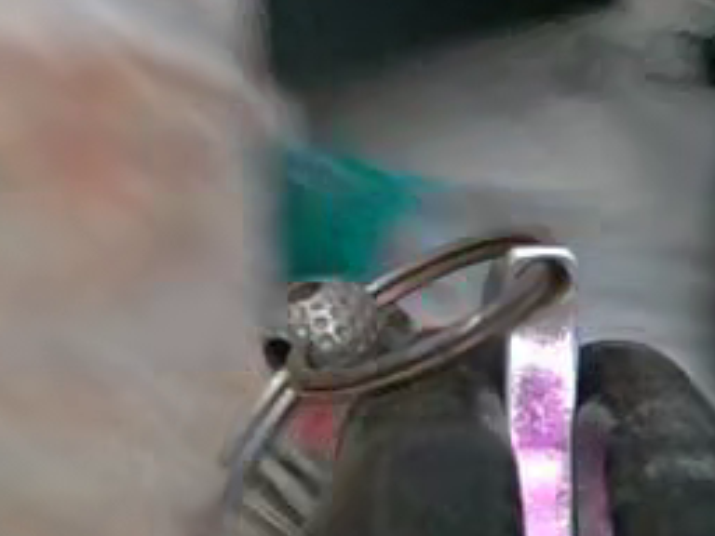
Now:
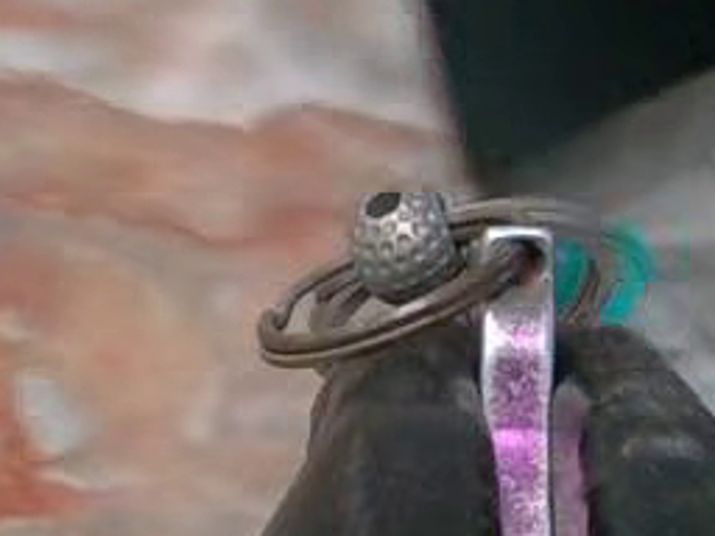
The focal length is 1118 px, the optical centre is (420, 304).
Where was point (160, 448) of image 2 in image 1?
out of view
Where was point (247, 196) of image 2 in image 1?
[32, 119]
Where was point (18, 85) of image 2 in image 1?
out of view
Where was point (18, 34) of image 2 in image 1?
out of view
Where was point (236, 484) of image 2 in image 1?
out of view
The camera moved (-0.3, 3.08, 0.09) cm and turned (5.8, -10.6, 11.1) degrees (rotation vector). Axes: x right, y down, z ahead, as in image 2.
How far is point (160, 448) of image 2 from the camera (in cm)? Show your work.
Same point in image 1: out of view, so can't triangulate
Depth: about 38.2 cm
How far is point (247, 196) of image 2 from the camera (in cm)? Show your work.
Same point in image 1: (32, 119)
Lens distortion: small
With the camera's turn undone = (32, 119) rotated by (-5.8, 10.6, -11.1) degrees = (238, 293)
Disparity in y = 293 - 196 = 97 px
Pixels from centre = 293 - 304 = -11 px
Depth = (focal length * move down - pixels from centre * move ahead) / disparity = (1118 * 3.08 - (-11) * 0.09) / 97 = (3443.44 - (-0.99)) / 97 = 3444.43 / 97 = 35.5 cm
